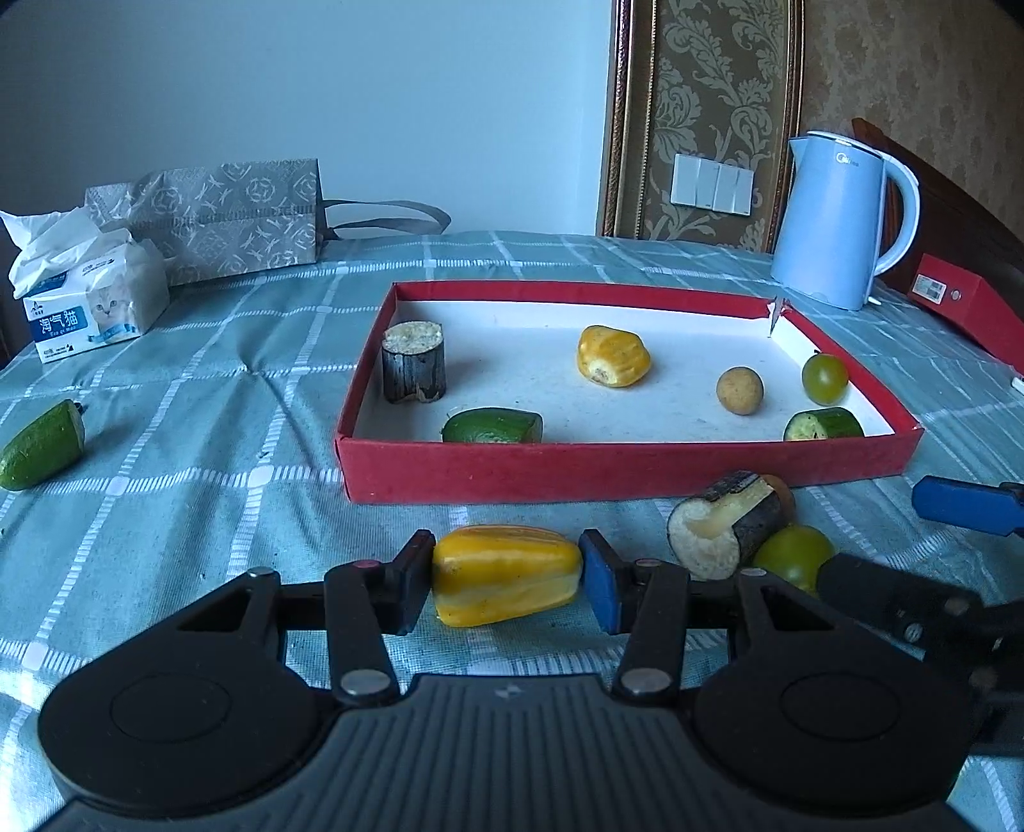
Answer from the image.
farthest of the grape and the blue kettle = The blue kettle
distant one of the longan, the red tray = The longan
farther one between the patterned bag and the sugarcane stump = The patterned bag
